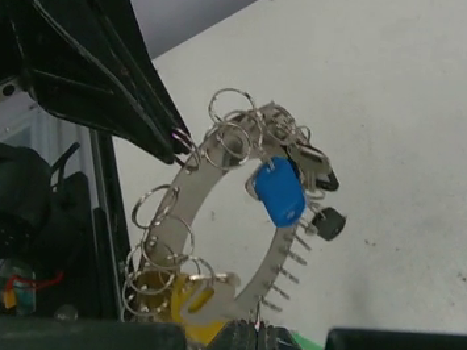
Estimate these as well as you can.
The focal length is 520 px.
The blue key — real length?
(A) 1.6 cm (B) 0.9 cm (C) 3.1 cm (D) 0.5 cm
C
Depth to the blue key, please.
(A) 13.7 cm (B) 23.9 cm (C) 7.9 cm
B
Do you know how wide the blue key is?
1.9 cm
